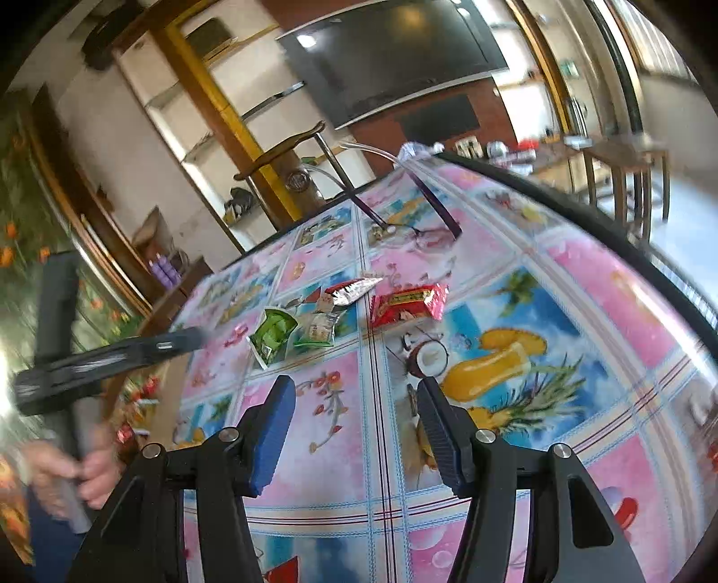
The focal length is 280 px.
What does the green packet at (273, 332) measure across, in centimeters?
Best guess: 3.2 centimeters.
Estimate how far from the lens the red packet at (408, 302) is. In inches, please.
Maybe 8.2 inches.
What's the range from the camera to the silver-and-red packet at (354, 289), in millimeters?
Close to 266 millimeters.
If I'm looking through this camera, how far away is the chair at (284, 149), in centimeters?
I'd estimate 98.9 centimeters.
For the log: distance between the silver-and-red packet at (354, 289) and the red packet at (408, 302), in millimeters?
Approximately 72 millimeters.
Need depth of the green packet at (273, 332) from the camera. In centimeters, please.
27.4 centimeters or so.
